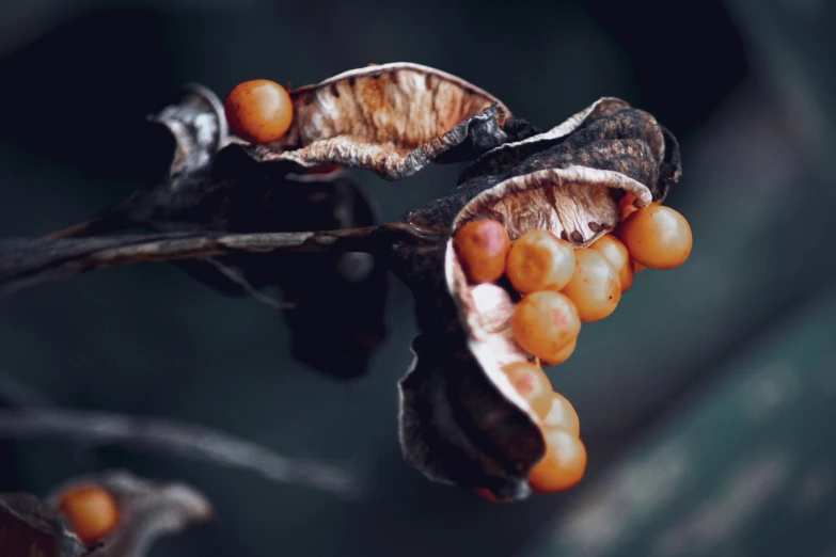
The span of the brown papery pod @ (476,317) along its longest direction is 4.8cm.
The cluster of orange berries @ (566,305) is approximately 1.6cm in width.
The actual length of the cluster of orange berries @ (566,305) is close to 3.7cm.
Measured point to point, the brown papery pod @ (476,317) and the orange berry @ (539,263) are 0.9cm apart.
